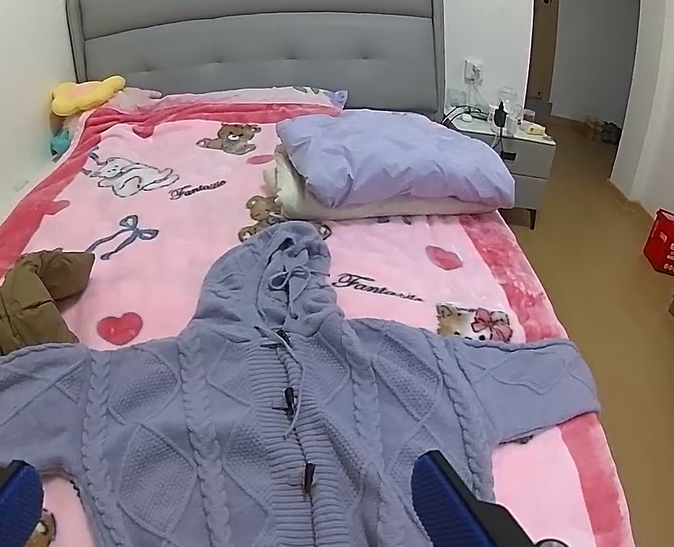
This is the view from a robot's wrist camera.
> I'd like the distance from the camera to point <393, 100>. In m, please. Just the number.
1.82
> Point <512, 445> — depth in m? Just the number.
0.56
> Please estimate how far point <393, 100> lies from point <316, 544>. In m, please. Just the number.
1.75
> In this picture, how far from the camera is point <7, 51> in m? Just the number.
1.11
